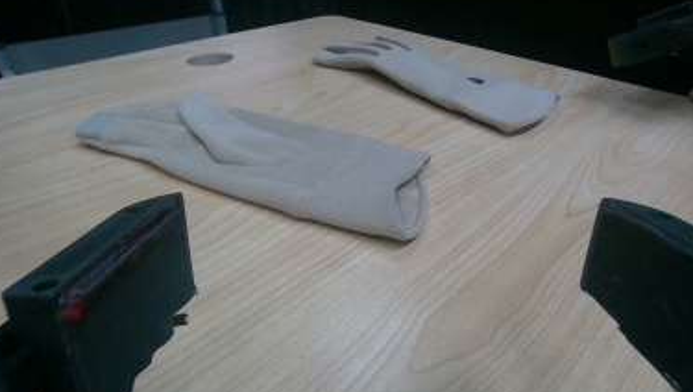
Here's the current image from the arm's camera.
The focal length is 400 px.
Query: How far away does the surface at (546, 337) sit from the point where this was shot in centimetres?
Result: About 15.0 centimetres from the camera.
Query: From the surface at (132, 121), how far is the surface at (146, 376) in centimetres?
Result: approx 21.9 centimetres
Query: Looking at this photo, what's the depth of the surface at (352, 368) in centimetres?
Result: 14.1 centimetres or so.
